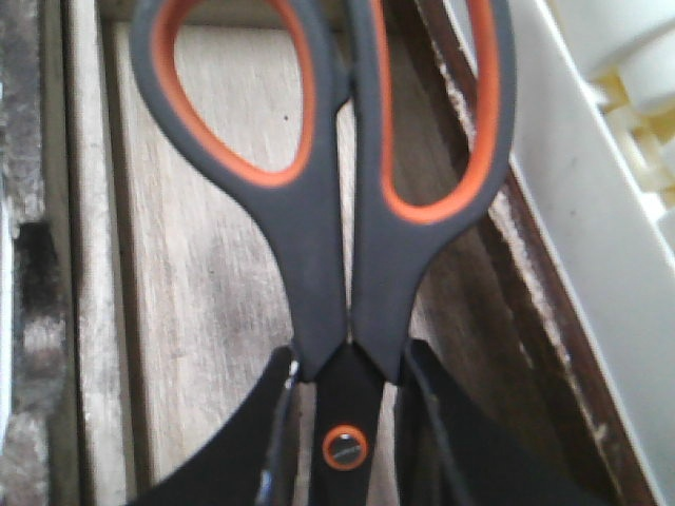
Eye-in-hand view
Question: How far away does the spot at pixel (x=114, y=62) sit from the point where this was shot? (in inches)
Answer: 8.2 in

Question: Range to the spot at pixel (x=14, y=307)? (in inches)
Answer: 4.6 in

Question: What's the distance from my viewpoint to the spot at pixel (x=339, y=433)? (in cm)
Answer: 11.3 cm

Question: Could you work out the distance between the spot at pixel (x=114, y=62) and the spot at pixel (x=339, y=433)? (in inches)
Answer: 6.8 in

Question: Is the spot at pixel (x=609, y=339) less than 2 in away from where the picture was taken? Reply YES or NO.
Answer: NO

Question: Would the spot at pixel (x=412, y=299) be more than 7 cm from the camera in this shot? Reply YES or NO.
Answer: YES

